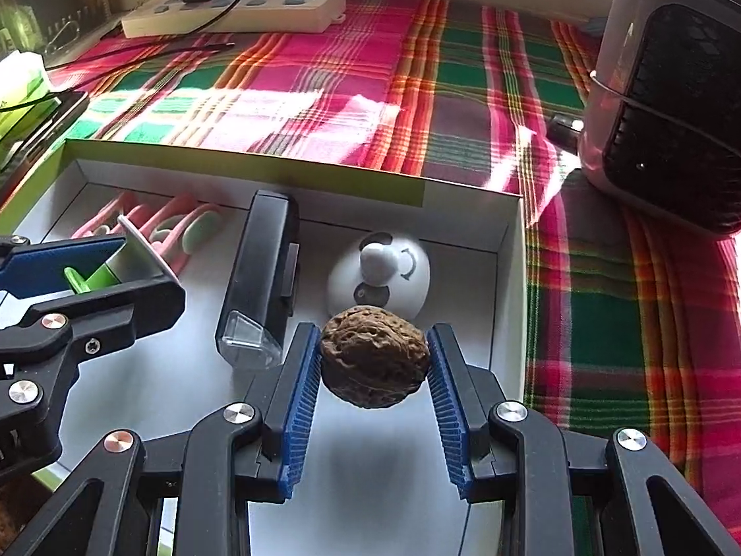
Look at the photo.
1. Which is nearer to bumping into the top border of the picture: the walnut at <374, 355> or the white panda toy at <385, 268>?
the white panda toy
2. To approach the small heater at <703, 90> from the side facing the white panda toy at <385, 268>, do I come in from the right or left, in the camera view?
left
3. On a slide of this picture viewed from its reverse side, which way from the walnut at <374, 355> is the small heater at <703, 90>, left or right?
left
